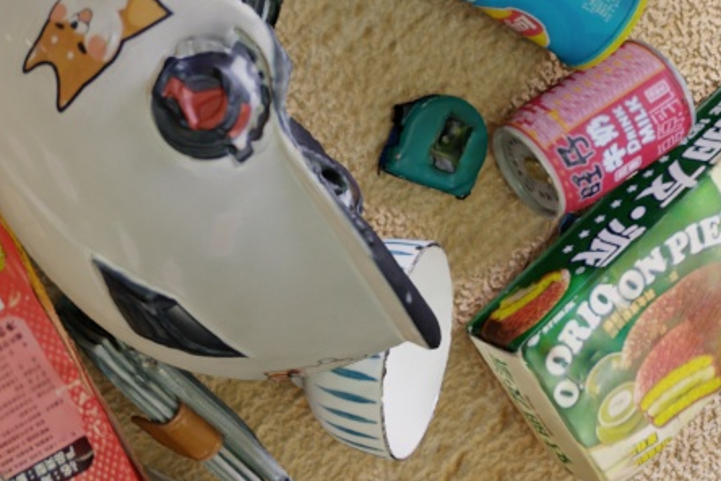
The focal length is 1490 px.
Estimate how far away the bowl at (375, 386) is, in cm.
78.7
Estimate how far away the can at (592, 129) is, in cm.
82.2
